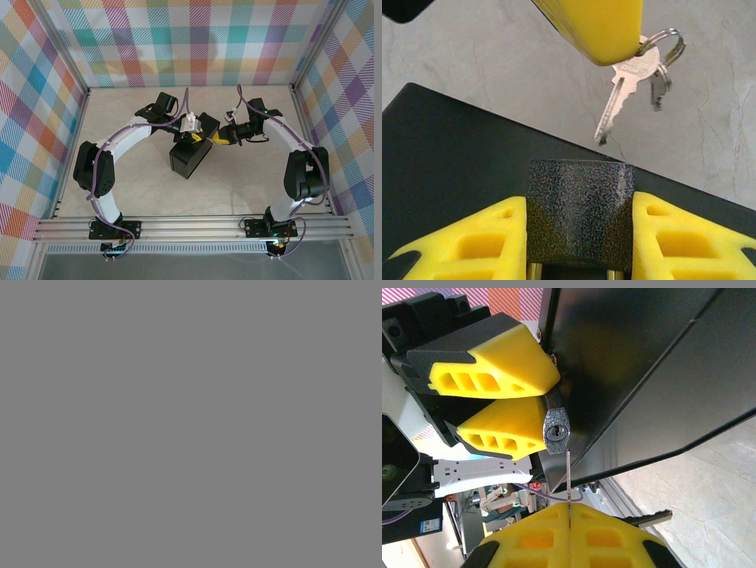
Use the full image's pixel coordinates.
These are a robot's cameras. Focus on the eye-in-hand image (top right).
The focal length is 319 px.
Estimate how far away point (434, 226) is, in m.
0.106
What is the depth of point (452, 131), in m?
0.128
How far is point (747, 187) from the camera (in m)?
0.257
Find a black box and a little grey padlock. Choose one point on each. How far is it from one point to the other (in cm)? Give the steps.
Black box: pixel (420, 168), depth ≈ 12.0 cm
Little grey padlock: pixel (580, 212), depth ≈ 8.6 cm
Offset in the image plane ≈ 6.1 cm
Depth offset = 12.0 - 8.6 = 3.4 cm
Straight-line distance = √(offset in the image plane² + depth offset²) = √(6.1² + 3.4²) = 7.0 cm
